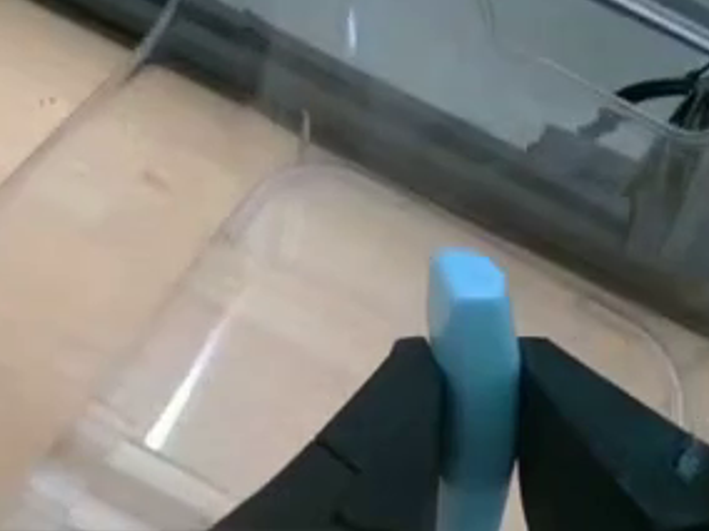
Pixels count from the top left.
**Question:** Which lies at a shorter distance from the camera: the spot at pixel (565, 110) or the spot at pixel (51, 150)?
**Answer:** That would be the spot at pixel (565, 110).

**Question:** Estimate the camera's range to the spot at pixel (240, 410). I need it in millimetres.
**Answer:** Its depth is about 218 mm.

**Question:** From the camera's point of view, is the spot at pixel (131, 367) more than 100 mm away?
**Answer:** yep

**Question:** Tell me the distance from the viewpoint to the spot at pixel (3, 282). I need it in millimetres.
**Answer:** About 226 mm.

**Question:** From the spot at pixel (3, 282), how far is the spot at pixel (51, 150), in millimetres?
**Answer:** It comes to 45 mm.

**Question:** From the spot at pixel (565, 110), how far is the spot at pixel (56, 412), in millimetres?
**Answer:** Around 153 mm.

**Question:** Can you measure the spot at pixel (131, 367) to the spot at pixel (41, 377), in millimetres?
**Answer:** Around 23 mm, point to point.

